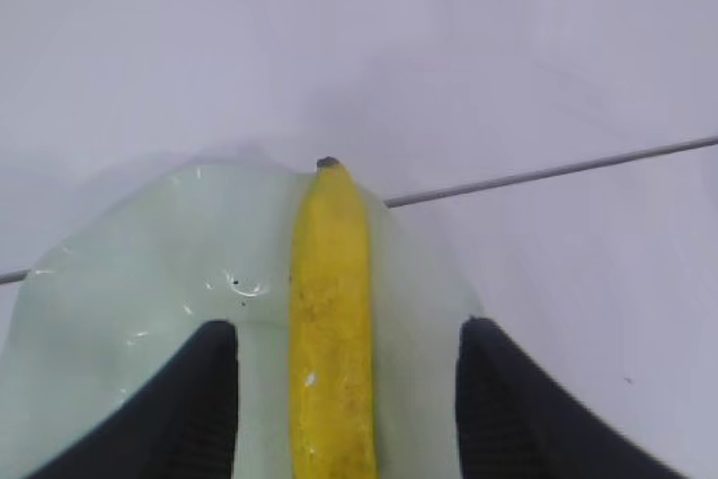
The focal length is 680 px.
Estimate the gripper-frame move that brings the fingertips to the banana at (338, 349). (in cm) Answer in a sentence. The fingertips will meet the banana at (338, 349) after a gripper-frame move of 0.3 centimetres left, 10.0 centimetres down and 15.2 centimetres forward.
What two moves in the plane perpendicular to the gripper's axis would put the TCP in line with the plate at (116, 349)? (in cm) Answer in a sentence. To center the plate at (116, 349) on the tool axis, the gripper moves 10.5 centimetres left and 11.1 centimetres down.
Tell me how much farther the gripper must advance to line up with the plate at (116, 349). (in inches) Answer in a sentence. Along the gripper's pointing direction, the plate at (116, 349) lies ahead of the fingertips by 6.6 inches.
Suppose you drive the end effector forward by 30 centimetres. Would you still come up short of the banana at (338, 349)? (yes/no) No
